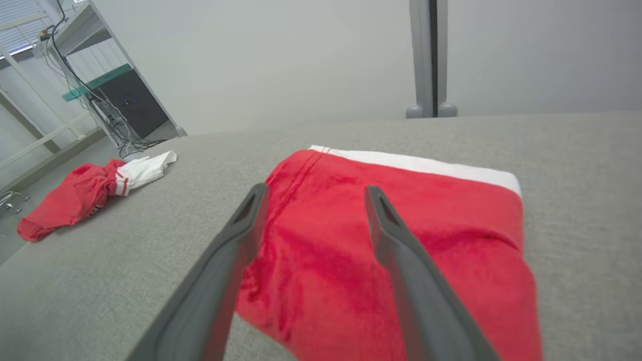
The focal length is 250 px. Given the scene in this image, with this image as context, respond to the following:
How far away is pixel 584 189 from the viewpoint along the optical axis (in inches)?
6.60

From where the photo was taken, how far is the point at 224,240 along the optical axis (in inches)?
3.03

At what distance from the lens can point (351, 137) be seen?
1.063 ft

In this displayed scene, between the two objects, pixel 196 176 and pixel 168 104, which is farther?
pixel 168 104

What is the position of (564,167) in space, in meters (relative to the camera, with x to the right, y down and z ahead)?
(0.195, -0.008, 0.188)

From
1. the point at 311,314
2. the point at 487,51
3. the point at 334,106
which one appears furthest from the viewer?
the point at 334,106

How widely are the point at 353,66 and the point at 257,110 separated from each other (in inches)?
14.36

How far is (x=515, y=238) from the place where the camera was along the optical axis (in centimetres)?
11.5

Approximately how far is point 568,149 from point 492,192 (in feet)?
0.44

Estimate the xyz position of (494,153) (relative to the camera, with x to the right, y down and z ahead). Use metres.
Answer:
(0.160, -0.022, 0.222)

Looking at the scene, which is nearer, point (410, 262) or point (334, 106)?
point (410, 262)

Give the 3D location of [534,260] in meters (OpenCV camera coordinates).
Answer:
(0.129, 0.049, 0.142)

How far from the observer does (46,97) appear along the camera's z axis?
2041mm

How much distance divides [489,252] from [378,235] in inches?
2.43

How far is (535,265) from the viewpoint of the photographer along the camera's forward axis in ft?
0.46

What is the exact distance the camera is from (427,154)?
0.25m

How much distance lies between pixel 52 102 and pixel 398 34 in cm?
303.4

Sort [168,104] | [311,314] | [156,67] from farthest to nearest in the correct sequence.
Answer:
[168,104]
[156,67]
[311,314]

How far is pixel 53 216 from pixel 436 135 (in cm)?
54.9

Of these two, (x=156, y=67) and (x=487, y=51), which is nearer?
(x=487, y=51)

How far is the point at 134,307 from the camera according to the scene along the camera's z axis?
0.21 meters

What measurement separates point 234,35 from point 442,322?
0.77 meters

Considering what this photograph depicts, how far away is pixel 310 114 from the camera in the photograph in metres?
0.72
